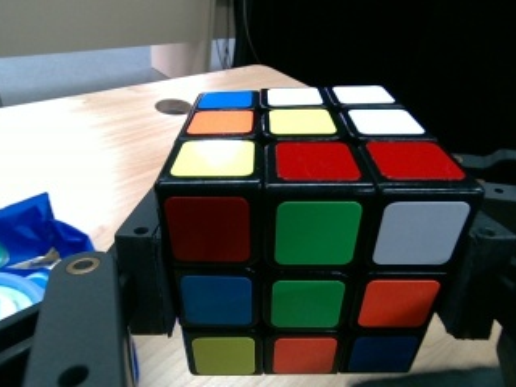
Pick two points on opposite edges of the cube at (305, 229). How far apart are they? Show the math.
Real size ≈ 6.1 cm
Edge pixels: (163, 233), (467, 226)
Apparent size = √((467 - 163)² + (233 - 226)²) = 304 px
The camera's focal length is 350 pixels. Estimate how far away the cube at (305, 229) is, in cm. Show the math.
Depth = focal length × real size / apparent size = 350 × 6.1 / 304 = 7.0 cm
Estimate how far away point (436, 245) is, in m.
0.07
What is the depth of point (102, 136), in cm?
38.6
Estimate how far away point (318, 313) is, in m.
0.08
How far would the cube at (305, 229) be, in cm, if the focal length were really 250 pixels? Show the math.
Depth = focal length × real size / apparent size = 250 × 6.1 / 304 = 5.0 cm
